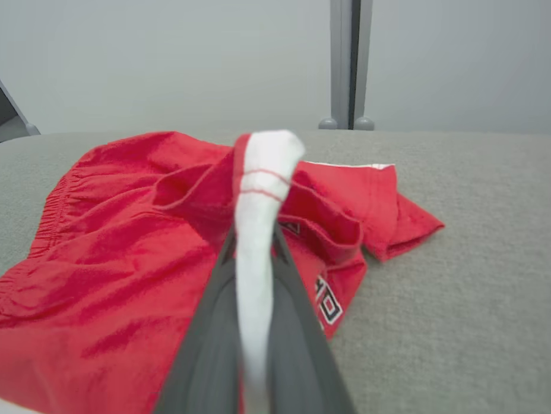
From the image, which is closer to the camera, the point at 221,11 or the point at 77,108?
the point at 221,11

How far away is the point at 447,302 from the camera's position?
5.98 inches

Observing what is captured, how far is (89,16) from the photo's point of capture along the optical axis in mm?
587

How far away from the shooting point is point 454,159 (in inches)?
9.93

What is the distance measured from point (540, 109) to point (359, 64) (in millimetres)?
308

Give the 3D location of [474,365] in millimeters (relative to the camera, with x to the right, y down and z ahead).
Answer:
(88, 70, 130)

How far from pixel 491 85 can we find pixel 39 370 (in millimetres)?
649

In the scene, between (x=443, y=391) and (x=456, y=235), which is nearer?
(x=443, y=391)

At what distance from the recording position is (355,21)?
48.5cm

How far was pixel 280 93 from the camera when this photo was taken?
0.59 meters

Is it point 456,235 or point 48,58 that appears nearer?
point 456,235

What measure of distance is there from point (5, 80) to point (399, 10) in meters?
1.06

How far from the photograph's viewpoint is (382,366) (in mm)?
132

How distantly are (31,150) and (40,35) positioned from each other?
1.555ft

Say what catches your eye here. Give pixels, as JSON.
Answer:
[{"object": "small printed logo", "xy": [328, 302]}]

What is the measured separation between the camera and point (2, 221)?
25.3 cm

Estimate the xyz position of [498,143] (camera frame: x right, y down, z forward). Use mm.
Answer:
(205, -58, 271)

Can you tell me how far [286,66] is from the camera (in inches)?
21.71
